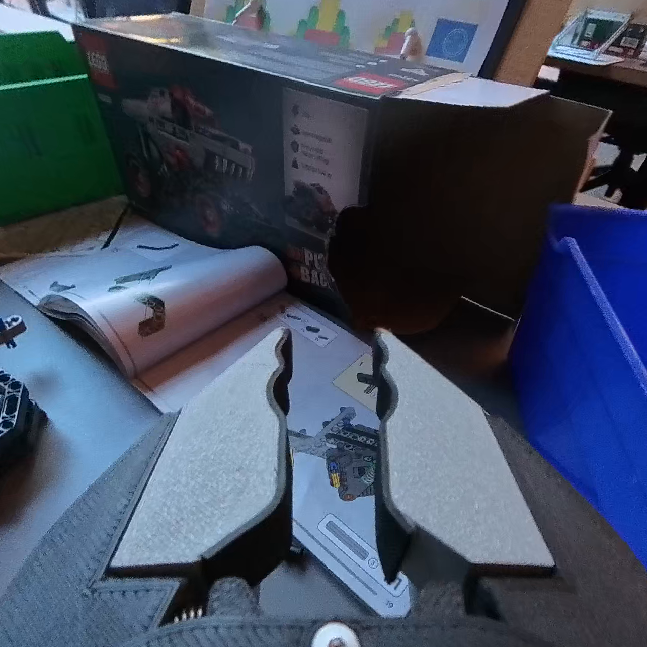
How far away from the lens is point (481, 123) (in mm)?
221

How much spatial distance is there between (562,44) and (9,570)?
1.835 meters

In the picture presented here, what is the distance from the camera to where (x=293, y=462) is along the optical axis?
20.8 centimetres

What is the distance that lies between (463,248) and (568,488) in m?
0.226

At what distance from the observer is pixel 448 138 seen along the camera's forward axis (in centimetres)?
22.3

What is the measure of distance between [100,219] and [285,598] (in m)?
0.371

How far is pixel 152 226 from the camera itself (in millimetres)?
392

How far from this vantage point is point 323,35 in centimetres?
36.9

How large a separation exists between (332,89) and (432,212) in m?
0.088

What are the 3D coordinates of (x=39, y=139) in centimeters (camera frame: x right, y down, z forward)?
(-23.7, -14.9, 36.9)

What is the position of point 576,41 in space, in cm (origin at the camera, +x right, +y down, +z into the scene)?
(81.6, -88.6, 140.2)

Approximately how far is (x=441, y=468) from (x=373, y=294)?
0.747 feet

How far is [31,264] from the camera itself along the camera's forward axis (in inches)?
13.44

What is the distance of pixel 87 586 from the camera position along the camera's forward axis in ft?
0.186

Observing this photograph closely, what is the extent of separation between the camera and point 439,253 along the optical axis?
287 mm

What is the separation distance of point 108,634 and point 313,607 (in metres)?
0.135

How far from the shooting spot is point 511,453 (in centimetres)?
8.0

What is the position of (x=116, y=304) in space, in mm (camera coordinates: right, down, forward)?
(-118, -8, 239)
